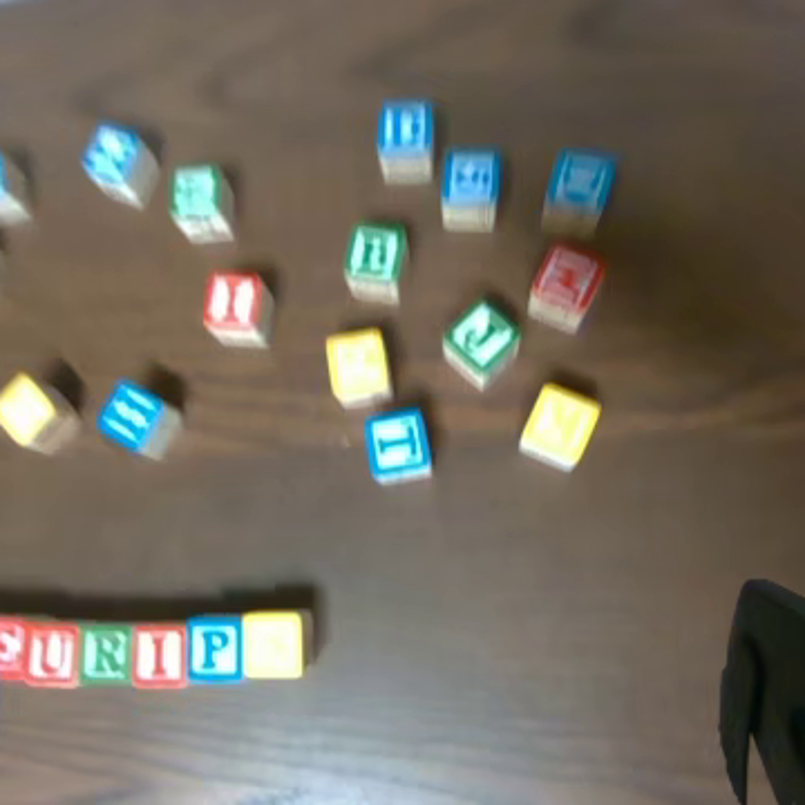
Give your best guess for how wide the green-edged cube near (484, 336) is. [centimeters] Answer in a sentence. To fit around the green-edged cube near (484, 336), the fingers should spread 3.7 cm.
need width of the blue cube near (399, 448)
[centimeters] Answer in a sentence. The width of the blue cube near (399, 448) is 3.2 cm.
